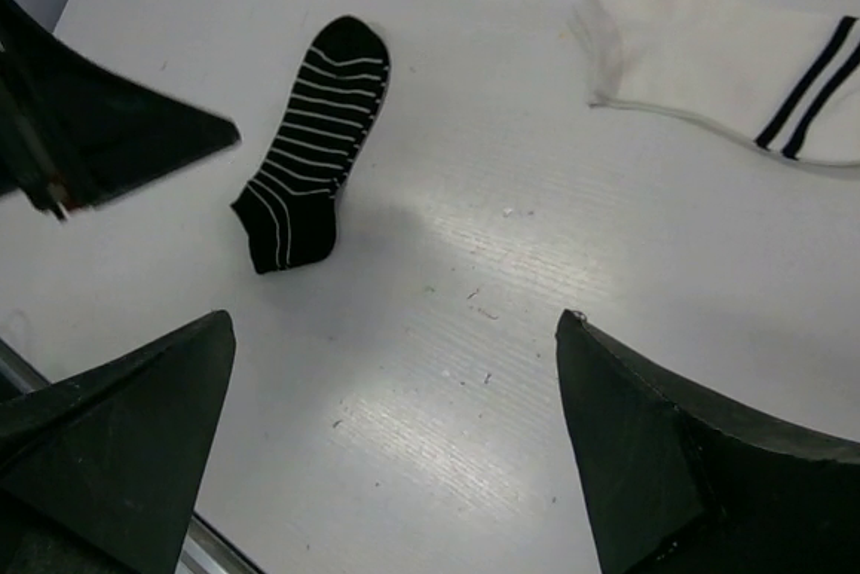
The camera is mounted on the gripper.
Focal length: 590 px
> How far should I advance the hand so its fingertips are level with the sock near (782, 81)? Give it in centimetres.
The axial distance from the jaws to the sock near (782, 81) is 18.7 cm.
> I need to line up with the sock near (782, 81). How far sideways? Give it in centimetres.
The lateral shift required before the jaws line up with the sock near (782, 81) is 20.0 cm to the right.
